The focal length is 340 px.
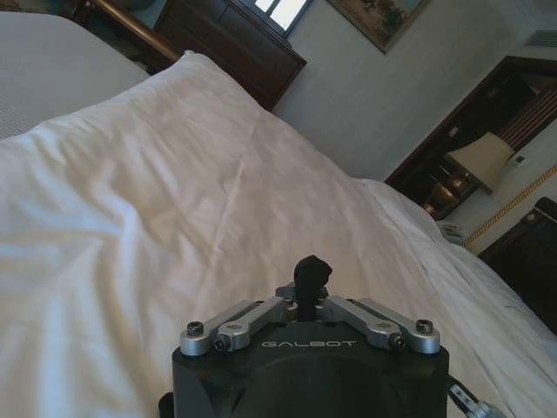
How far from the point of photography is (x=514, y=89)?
3200 mm

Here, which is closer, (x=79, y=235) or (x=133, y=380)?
(x=133, y=380)

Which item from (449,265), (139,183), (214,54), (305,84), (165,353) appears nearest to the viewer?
(165,353)

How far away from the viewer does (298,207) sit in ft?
2.816

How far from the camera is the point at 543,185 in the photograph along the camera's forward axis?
2191 millimetres

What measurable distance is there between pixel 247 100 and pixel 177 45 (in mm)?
1795

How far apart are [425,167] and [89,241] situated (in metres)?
3.685

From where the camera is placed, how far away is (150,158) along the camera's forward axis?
1.883 ft

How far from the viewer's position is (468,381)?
75.6 centimetres

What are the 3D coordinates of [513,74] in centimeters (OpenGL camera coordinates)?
(217.0, 128.0, -317.0)

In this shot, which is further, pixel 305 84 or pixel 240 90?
pixel 305 84

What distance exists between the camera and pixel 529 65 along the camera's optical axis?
9.556 ft

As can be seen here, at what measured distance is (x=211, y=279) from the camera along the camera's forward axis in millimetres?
437

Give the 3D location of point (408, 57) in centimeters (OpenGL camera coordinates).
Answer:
(123.6, 148.7, -327.5)

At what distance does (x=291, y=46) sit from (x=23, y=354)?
10.412ft

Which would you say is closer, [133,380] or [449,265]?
[133,380]

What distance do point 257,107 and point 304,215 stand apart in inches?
28.07

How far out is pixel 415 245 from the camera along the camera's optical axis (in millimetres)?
1311

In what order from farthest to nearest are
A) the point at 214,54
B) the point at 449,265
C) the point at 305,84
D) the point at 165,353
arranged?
the point at 305,84 → the point at 214,54 → the point at 449,265 → the point at 165,353

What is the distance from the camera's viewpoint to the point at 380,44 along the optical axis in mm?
3215

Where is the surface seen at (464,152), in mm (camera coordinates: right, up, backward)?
(1314, 422, -2431)

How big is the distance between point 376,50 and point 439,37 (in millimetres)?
591

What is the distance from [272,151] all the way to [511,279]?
1766 millimetres
